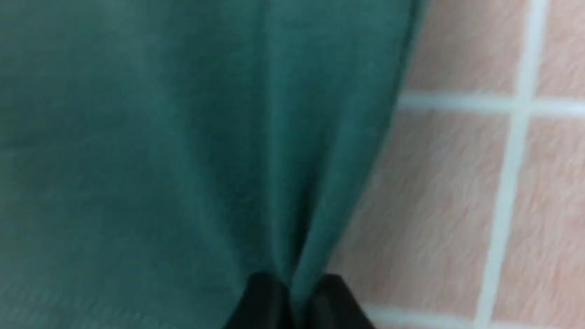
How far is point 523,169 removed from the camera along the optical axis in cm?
11.6

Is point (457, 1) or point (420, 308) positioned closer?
point (457, 1)

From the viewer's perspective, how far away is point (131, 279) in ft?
0.440

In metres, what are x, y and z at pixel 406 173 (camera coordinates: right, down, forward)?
(0.022, 0.002, 0.119)

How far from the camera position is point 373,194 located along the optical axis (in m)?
0.122

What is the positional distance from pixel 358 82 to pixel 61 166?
2.43 inches

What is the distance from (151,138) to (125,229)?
22 millimetres

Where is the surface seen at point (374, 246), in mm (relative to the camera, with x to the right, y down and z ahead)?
(16, 16, 127)

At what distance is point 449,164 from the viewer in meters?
0.117

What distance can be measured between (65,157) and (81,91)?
15 mm

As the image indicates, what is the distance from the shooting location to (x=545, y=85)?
0.109m

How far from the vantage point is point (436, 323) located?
13.2 centimetres

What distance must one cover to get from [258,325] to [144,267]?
0.047 meters

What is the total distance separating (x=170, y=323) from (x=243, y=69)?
0.059m

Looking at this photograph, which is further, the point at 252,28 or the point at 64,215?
the point at 64,215

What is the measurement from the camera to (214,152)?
4.64 inches

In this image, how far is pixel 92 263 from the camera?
13.4cm

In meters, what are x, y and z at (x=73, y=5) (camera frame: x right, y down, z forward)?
(-0.039, -0.028, 0.113)

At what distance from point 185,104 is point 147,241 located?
1.28 inches

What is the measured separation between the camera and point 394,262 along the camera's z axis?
0.419 feet

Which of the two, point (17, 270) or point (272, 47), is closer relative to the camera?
point (272, 47)
